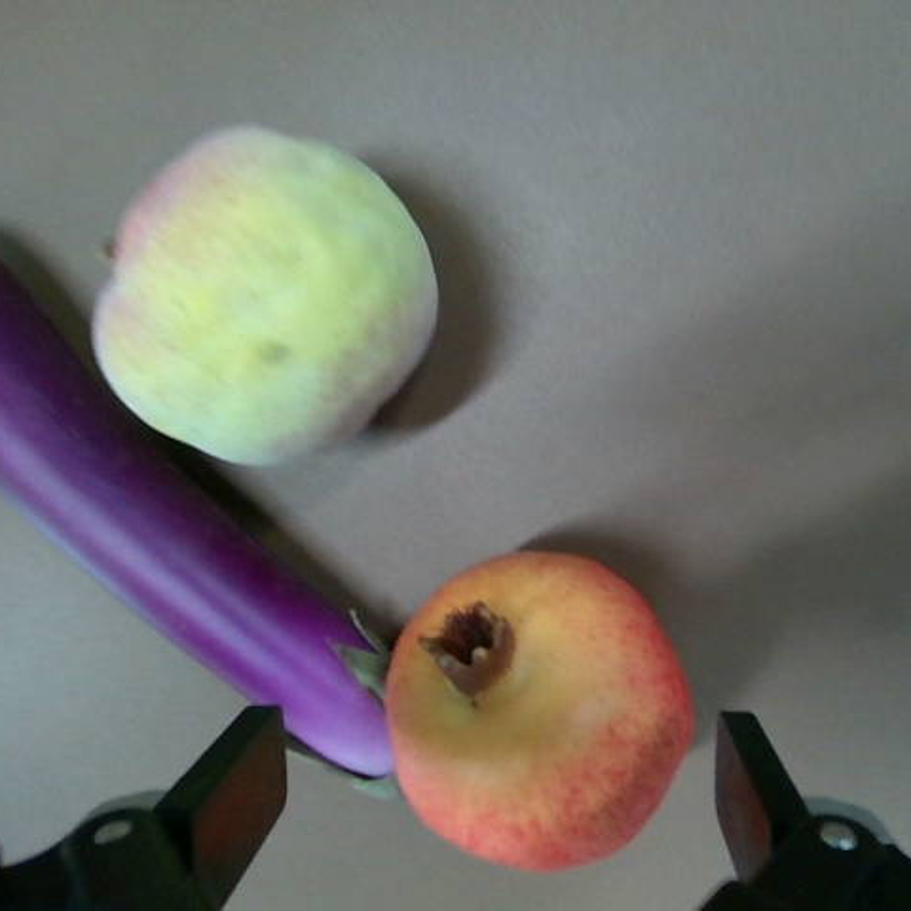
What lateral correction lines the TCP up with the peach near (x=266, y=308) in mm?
Seen from the wrist camera, the peach near (x=266, y=308) is offset from the fingertips by 50mm left.
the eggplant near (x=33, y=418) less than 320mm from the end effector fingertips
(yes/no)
yes
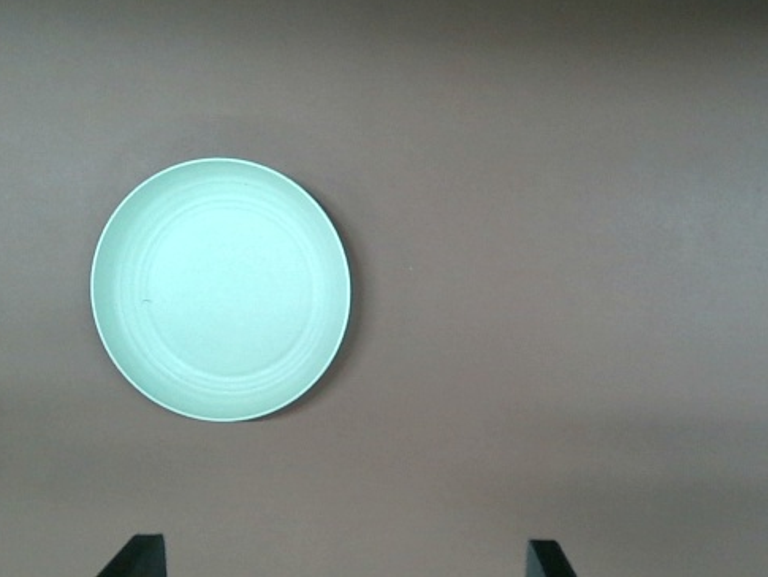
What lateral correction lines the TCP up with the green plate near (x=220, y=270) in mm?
Seen from the wrist camera, the green plate near (x=220, y=270) is offset from the fingertips by 138mm left.
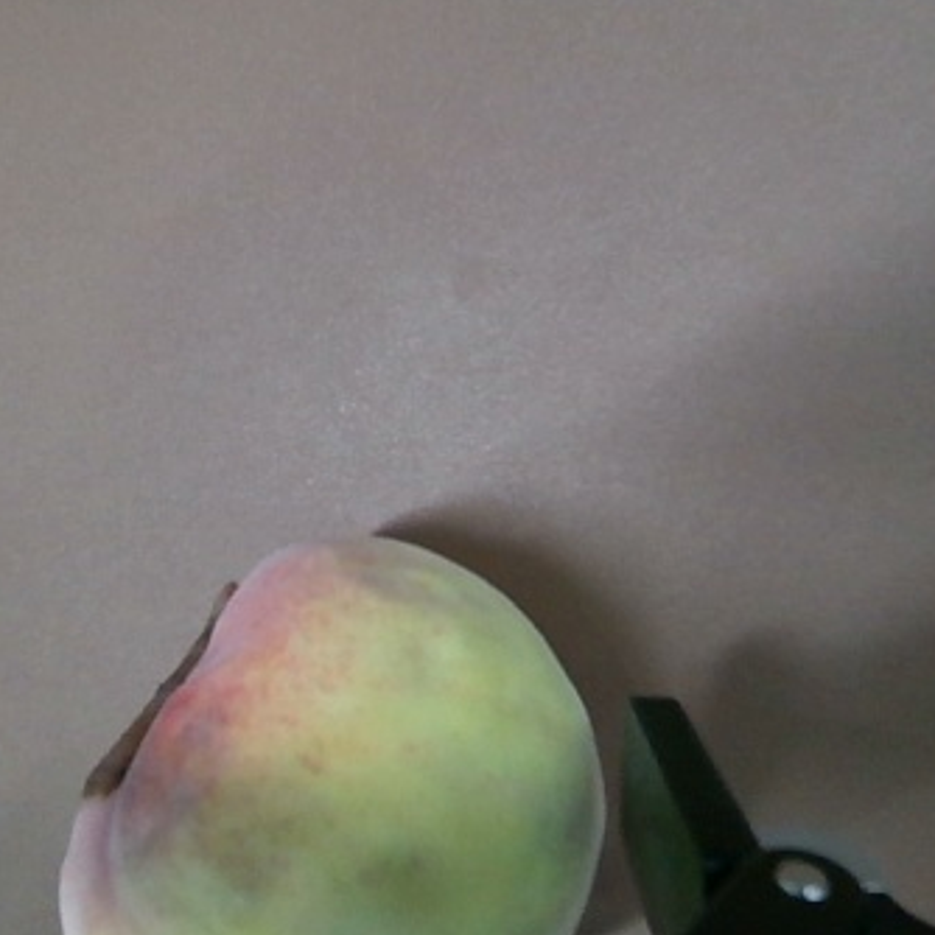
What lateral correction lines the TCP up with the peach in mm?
Seen from the wrist camera, the peach is offset from the fingertips by 6mm right.
